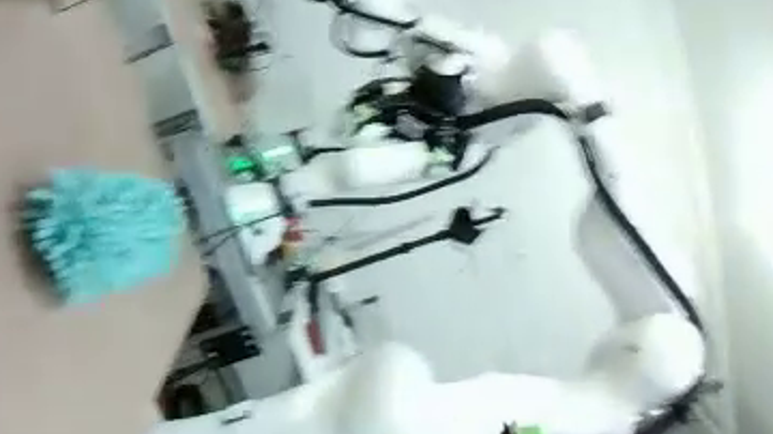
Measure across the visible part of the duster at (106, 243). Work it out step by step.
True size ≈ 11.7 cm
Edges: (84, 168), (120, 291)
Size in the image = √((120 - 84)² + (291 - 168)²) = 128 px
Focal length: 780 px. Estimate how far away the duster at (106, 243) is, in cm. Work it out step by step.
Depth = focal length · true size / size in the image = 780 · 11.7 / 128 = 71.3 cm
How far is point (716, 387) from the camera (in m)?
3.826
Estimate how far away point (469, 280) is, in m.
3.635
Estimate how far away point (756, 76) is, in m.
2.639
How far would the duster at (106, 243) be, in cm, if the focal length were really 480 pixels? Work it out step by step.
Depth = focal length · true size / size in the image = 480 · 11.7 / 128 = 43.9 cm
